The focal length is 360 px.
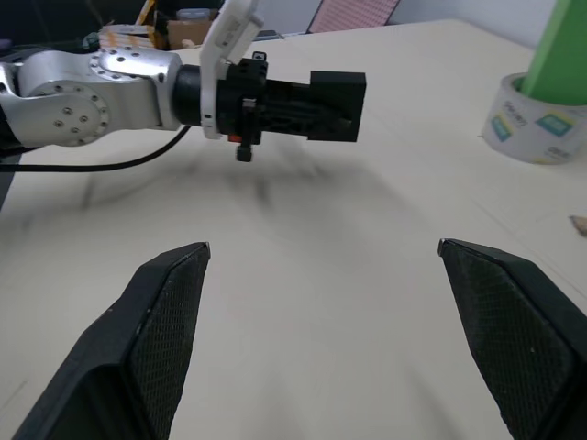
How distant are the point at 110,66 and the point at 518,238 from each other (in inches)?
13.34

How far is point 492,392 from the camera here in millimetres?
77

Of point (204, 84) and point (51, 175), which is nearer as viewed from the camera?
point (204, 84)

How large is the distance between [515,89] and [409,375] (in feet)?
1.046

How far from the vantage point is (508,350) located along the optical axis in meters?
0.072

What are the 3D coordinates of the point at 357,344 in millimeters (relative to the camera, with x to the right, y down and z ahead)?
(40, 73, 211)

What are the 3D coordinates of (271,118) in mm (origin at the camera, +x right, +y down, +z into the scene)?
(-14, -76, 273)

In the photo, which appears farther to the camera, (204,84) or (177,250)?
(204,84)

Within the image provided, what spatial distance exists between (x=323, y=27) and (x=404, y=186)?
0.836 meters

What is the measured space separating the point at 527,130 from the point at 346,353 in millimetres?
283

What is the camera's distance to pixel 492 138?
0.375 meters

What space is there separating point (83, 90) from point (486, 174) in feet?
1.155

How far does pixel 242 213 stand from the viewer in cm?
29.5

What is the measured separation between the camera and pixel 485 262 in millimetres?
81

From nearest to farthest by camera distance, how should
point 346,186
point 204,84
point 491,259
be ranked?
point 491,259
point 204,84
point 346,186

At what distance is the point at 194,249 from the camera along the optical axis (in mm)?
93

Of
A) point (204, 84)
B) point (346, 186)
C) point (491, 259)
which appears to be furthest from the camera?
point (346, 186)

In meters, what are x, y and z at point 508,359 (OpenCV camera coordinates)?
(0.044, 0.028, 0.072)

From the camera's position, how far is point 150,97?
0.273 metres

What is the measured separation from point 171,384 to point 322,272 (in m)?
0.185

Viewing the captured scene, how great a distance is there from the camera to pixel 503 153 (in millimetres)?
367

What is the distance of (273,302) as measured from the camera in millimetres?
234

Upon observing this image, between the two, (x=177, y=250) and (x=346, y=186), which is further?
(x=346, y=186)
